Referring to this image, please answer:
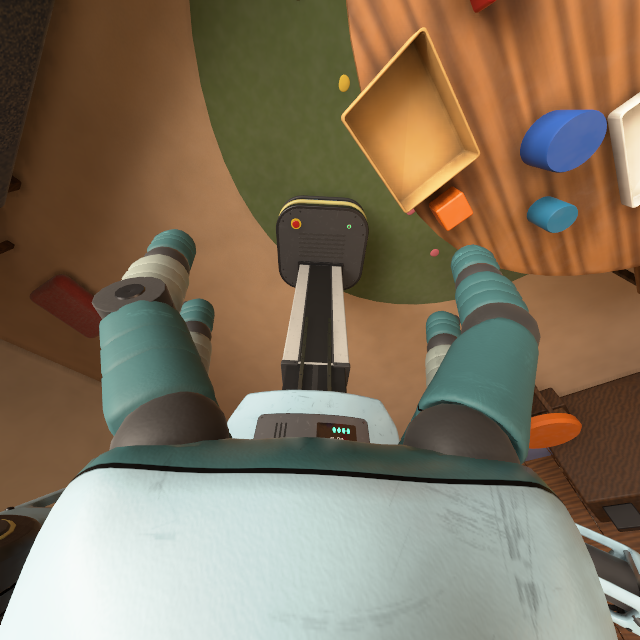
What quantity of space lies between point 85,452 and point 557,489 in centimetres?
440.5

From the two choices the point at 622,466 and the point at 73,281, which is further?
the point at 622,466

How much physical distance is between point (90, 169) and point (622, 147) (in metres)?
1.948

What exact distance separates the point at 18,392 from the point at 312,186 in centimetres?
275.0

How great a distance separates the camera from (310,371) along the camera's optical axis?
0.756 metres

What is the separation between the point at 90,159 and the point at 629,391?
405.1 centimetres

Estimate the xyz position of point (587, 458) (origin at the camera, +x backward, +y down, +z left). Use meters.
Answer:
(-2.040, 1.124, -2.172)

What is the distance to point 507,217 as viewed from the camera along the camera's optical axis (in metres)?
0.602

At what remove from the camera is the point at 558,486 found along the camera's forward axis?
2.536 m

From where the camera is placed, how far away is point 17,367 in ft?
6.729

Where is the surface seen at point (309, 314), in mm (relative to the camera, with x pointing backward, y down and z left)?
(-958, -21, 40)

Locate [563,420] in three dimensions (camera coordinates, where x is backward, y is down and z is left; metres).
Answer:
(-1.706, 0.682, -1.654)

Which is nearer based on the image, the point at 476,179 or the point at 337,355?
the point at 476,179

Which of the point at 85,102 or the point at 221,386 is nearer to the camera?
the point at 85,102

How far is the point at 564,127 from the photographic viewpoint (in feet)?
1.410

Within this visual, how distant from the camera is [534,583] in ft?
0.086

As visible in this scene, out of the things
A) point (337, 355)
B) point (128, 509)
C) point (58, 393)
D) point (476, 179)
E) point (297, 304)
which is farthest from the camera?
point (58, 393)

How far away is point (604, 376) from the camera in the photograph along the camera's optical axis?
2185 millimetres

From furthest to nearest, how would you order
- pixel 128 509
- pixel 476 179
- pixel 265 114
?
1. pixel 265 114
2. pixel 476 179
3. pixel 128 509

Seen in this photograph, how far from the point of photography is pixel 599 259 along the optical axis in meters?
0.664

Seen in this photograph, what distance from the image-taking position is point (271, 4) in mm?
899

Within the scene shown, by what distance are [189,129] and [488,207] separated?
1289mm

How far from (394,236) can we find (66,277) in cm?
208.2
